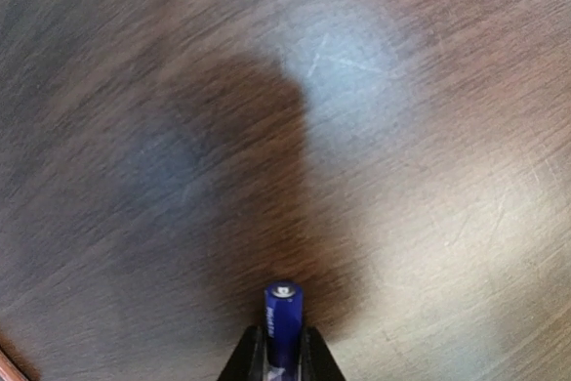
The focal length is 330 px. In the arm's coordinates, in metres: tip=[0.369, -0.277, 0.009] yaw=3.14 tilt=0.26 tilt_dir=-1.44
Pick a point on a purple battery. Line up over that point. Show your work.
Purple battery: at (284, 296)
Spot straight below the gripper: (282, 340)
Error right in the picture ≈ 0.001 m
Error up in the picture ≈ 0.020 m
Picture right, in the arm's axes = (cos(yaw), sin(yaw)) = (cos(3.14), sin(3.14)) = (-1.000, 0.002)
Picture up, in the arm's axes = (-sin(yaw), cos(yaw)) = (-0.002, -1.000)
Move = error right × picture right + error up × picture up = 0.001 × (-1.000, 0.002) + 0.020 × (-0.002, -1.000) = (-0.001, -0.020) m
New position = tip + move = (0.369, -0.277) + (-0.001, -0.020) = (0.368, -0.297) m
Distance to move = √((-0.001)² + (-0.020)²) = 0.02002 m
Lined up already (within 0.02 m)? 0.02002 ≥ 0.02, so no
